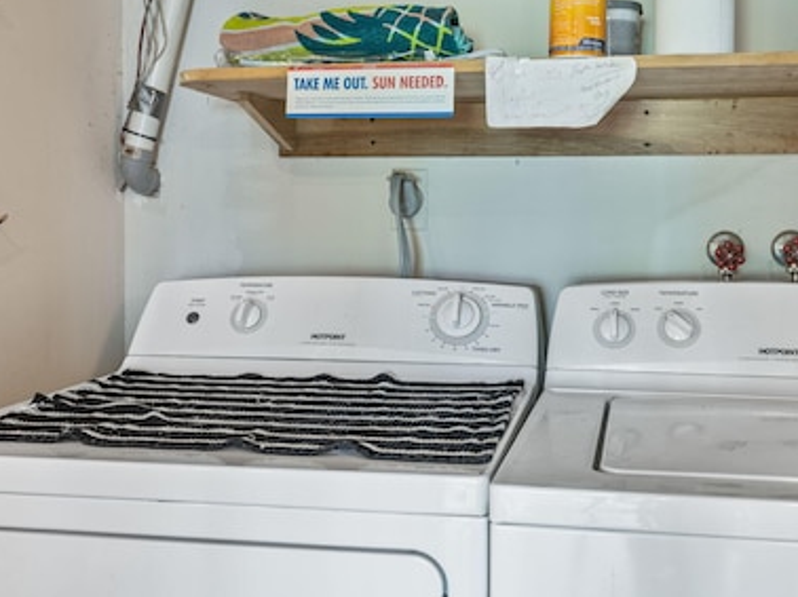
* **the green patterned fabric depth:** 1.43 metres
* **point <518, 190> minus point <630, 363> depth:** 0.23 metres
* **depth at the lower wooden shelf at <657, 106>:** 1.62 metres
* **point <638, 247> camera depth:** 1.65 metres
